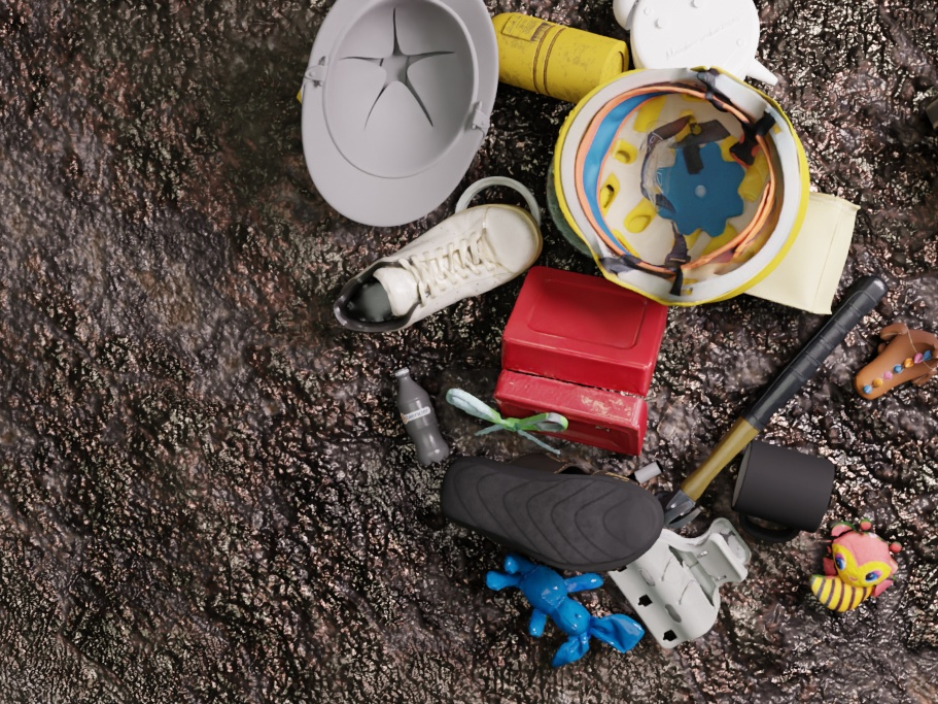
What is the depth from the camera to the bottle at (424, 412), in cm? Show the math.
Edge pixels: (401, 368), (437, 462)
True span across the view ≈ 11.1 cm
Apparent span = √((437 − 401)² + (462 − 368)²) = 101 px
Focal length ≈ 940 px
Distance = focal length × true span ÷ apparent span = 940 × 11.1 ÷ 101 = 103.3 cm
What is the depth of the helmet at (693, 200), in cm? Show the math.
Edge pixels: (548, 182), (808, 182)
True span across the view ≈ 24.6 cm
Apparent span = 808 − 548 = 260 px
Distance = focal length × true span ÷ apparent span = 940 × 24.6 ÷ 260 = 88.9 cm
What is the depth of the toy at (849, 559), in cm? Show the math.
Edge pixels: (870, 521), (831, 610)
True span across the view ≈ 10.3 cm
Apparent span = √((870 − 831)² + (610 − 521)²) = 97 px
Distance = focal length × true span ÷ apparent span = 940 × 10.3 ÷ 97 = 99.8 cm
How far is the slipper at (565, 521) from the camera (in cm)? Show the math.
Edge pixels: (441, 501), (661, 533)
True span across the view ≈ 23.7 cm
Apparent span = √((661 − 441)² + (533 − 501)²) = 222 px
Distance = focal length × true span ÷ apparent span = 940 × 23.7 ÷ 222 = 100.4 cm
